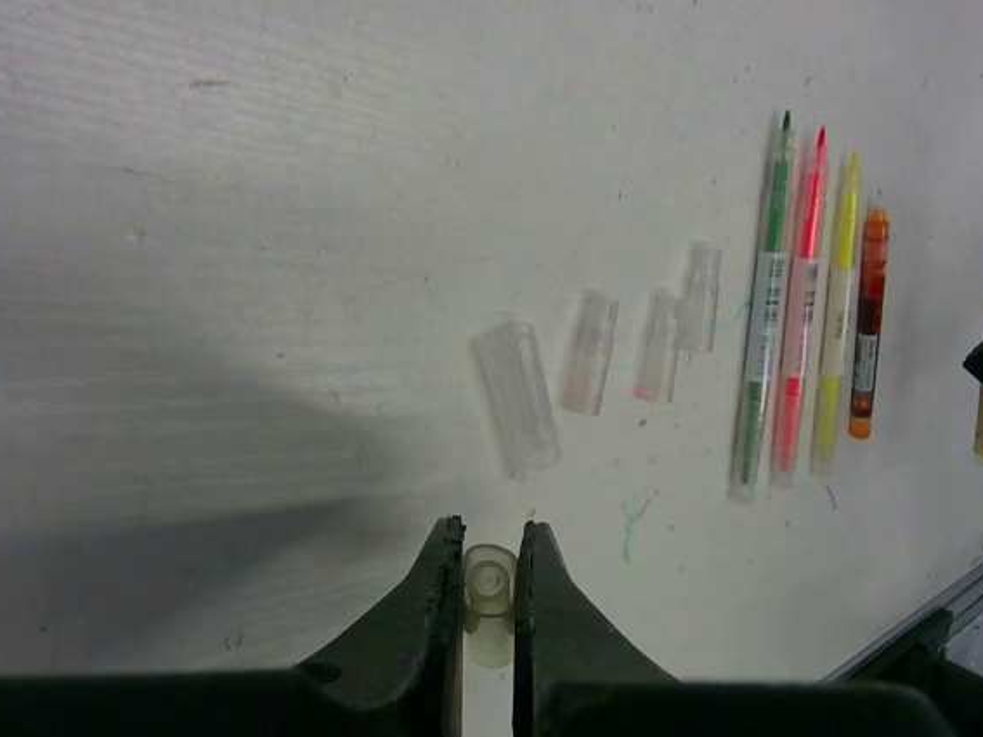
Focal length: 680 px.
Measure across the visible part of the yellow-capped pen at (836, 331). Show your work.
Real size ≈ 14.8 cm
Edges: (822, 474), (854, 153)
Apparent size = √((854 − 822)² + (474 − 153)²) = 323 px
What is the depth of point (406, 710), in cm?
6.3
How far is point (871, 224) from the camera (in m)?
0.29
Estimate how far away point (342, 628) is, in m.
0.16
